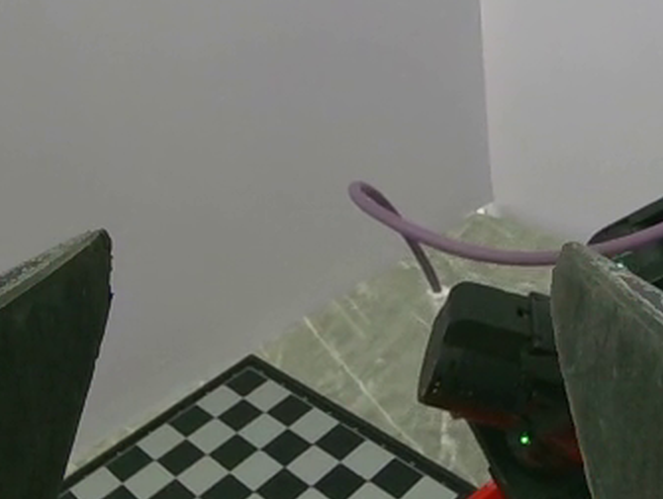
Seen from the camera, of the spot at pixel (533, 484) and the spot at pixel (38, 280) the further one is the spot at pixel (533, 484).
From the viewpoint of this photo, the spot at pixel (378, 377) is 847mm away.
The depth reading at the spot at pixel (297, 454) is 743mm.
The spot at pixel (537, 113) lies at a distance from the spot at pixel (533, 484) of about 631mm.
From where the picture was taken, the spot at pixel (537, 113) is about 1009mm away.
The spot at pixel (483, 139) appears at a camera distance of 1093mm.
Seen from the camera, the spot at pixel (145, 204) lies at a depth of 775mm.
